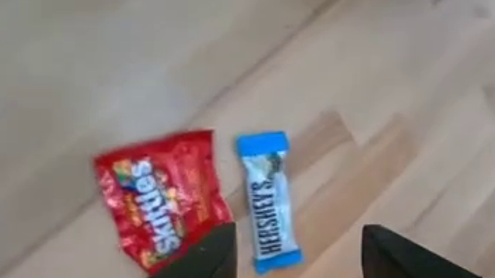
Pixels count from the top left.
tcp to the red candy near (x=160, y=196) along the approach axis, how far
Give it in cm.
About 14.8 cm.
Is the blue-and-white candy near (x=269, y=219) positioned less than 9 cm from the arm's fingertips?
No.
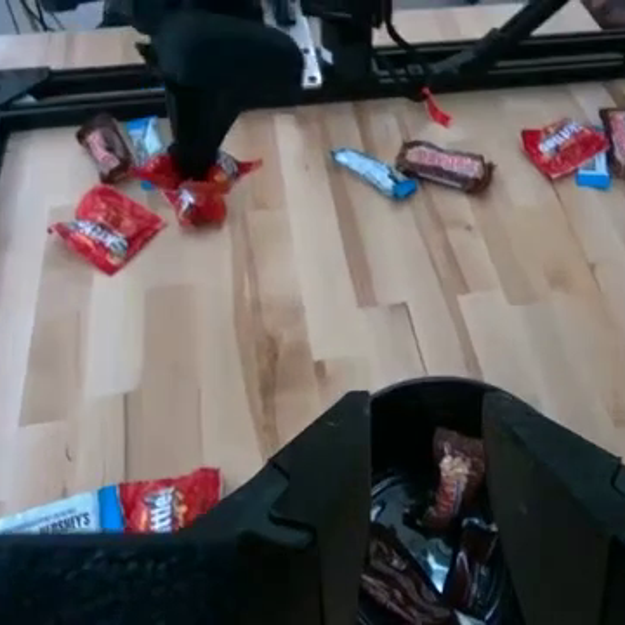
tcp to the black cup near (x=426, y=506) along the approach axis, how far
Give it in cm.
About 21.3 cm.
